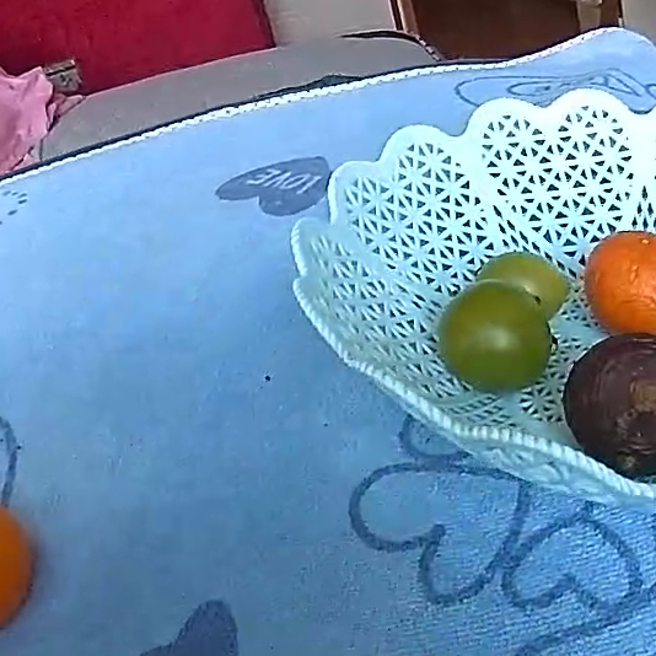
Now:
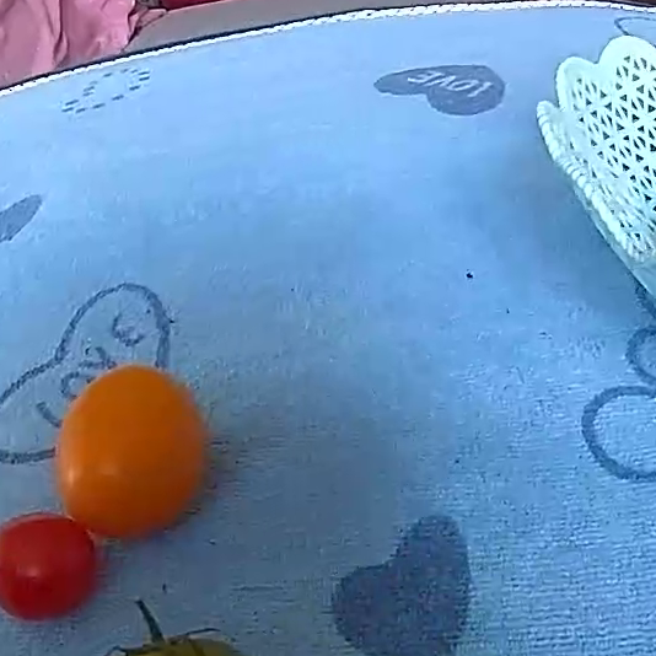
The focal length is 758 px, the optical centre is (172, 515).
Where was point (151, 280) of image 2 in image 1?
[5, 410]
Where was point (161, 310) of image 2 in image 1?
[11, 438]
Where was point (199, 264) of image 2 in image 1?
[45, 392]
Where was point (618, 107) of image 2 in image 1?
[401, 197]
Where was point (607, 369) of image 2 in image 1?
[378, 451]
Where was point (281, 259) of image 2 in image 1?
[112, 381]
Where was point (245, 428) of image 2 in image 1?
[68, 538]
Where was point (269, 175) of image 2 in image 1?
[111, 297]
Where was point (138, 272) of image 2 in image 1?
out of view
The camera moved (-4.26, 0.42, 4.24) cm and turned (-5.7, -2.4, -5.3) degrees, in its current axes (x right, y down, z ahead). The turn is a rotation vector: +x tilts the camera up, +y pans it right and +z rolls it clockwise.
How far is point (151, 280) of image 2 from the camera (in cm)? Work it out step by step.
Same point in image 1: (5, 410)
Lens distortion: too large to triangulate
Depth by eye ≈ 25.9 cm
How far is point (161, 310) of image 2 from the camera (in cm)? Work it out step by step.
Same point in image 1: (11, 438)
Lens distortion: small
With the camera's turn undone = (11, 438) rotated by (5.7, 2.4, 5.3) degrees = (53, 348)
Shift in x = 53 - 161 = -108 px
Pixels from centre = 53 - 172 = -119 px
Depth = (focal length · move right - pixels from centre · move ahead) / shift = (758 · (-4.26) - (-119) · 4.24) / (-108) = (-3229.08 - (-504.56)) / (-108) = -2724.52 / (-108) = 25.2 cm
